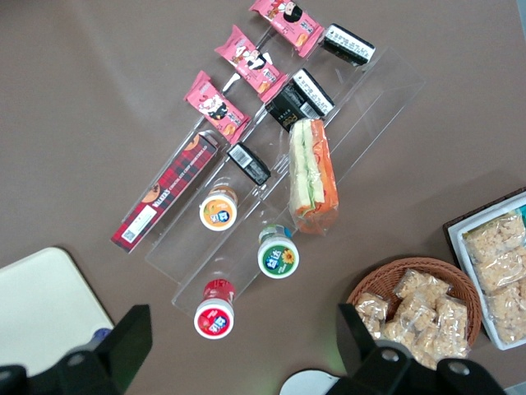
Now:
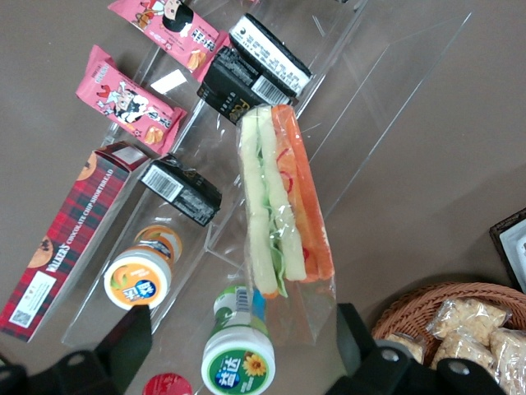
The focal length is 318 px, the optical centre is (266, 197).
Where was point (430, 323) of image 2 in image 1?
[395, 288]
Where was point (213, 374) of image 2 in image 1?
[264, 259]
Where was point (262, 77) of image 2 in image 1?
[306, 103]
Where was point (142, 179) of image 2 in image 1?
[229, 152]
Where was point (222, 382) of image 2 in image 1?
[269, 264]
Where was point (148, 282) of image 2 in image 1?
[225, 212]
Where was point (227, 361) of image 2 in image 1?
[273, 252]
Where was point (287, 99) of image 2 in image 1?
[318, 117]
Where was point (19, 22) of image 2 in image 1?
[151, 50]
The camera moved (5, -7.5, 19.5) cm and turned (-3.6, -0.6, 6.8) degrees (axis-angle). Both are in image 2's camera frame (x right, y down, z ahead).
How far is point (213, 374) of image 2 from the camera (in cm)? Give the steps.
In image 1: (264, 259)
Lens distortion: small
Corrected for the turn = (264, 259) rotated by (3.6, 0.6, -6.8) degrees = (273, 238)
Parallax in y = 238 - 374 = -136 px
Pixels from centre = 238 - 197 = 41 px
Depth = (focal length × move down - pixels from centre × move ahead) / parallax = (318 × (-7.5) - 41 × 19.5) / (-136) = (-2385 - 799.5) / (-136) = -3184.5 / (-136) = 23.4 cm
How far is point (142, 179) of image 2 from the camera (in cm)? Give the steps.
In image 1: (229, 152)
Lens distortion: small
Corrected for the turn = (229, 152) rotated by (3.6, 0.6, -6.8) degrees = (226, 136)
Parallax in x = 226 - 142 = 84 px
Pixels from centre = 226 - 266 = -40 px
Depth = (focal length × move right - pixels from centre × move ahead) / parallax = (318 × 5 - (-40) × 19.5) / 84 = (1590 - (-780)) / 84 = 2370 / 84 = 28.2 cm
